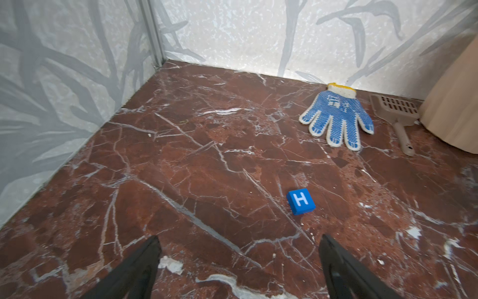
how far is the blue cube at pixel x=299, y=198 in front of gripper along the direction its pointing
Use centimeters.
roughly 12.6 centimeters

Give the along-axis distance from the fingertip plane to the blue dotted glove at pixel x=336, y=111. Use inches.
roughly 12.9 inches

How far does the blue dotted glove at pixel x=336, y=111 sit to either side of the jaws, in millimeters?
right by 237 millimeters

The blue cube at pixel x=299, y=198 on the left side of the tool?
no

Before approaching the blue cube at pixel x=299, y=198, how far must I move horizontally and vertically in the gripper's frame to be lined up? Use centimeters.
right by 9.2 centimeters, down by 8.3 centimeters

